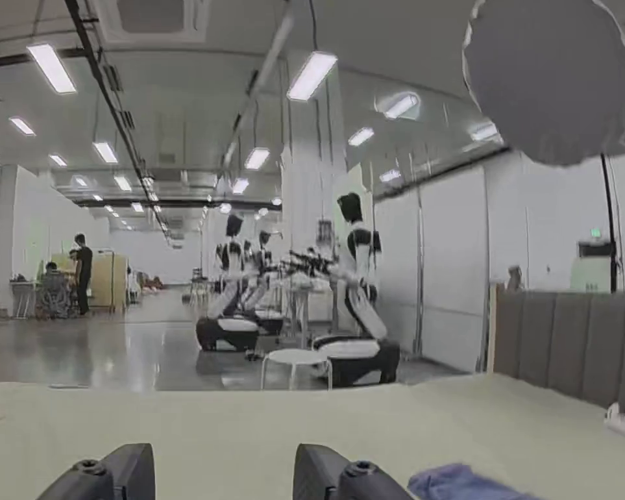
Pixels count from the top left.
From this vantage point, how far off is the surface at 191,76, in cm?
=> 695.4 cm
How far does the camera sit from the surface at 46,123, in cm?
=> 691.1 cm
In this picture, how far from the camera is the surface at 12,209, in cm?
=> 539.5 cm
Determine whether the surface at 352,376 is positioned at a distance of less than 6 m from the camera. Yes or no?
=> yes
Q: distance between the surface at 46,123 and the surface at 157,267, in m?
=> 4.580 m
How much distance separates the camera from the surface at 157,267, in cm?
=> 760.9 cm
